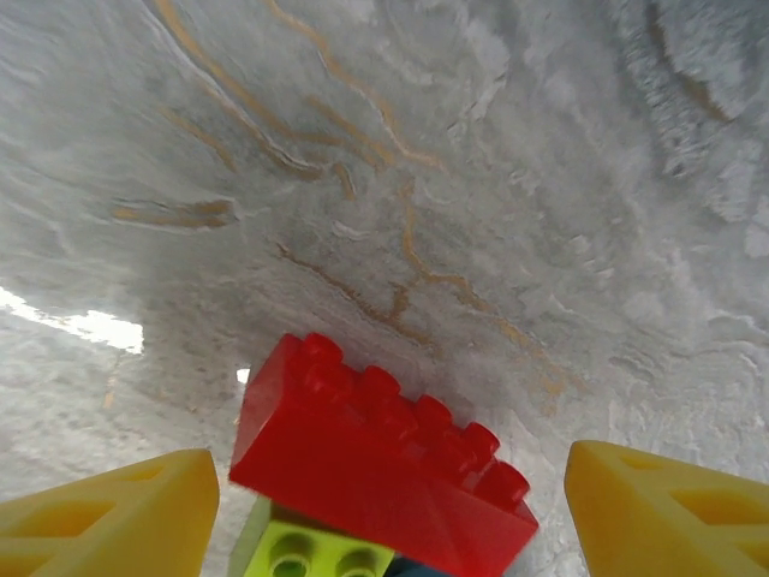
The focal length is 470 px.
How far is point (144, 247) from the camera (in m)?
0.098
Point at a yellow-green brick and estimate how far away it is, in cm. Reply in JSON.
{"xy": [306, 553], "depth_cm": 10.4}
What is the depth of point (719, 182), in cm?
11.9
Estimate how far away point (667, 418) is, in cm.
13.9
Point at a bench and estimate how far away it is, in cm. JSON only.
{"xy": [481, 180], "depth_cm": 10.7}
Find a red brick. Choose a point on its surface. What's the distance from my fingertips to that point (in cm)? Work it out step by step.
Where the fingertips would meet: pixel (391, 466), depth ≈ 9.3 cm
Red brick: pixel (373, 451), depth ≈ 8.8 cm
Ahead = object depth - fingertip depth = 8.8 - 9.3 = -0.5 cm
Right of the fingertips ≈ -0.4 cm
Down from the fingertips ≈ -0.5 cm
Straight-line distance = sqrt(ahead^2 + right^2 + down^2) = sqrt((-0.5)^2 + (-0.4)^2 + (-0.5)^2) = 0.8 cm
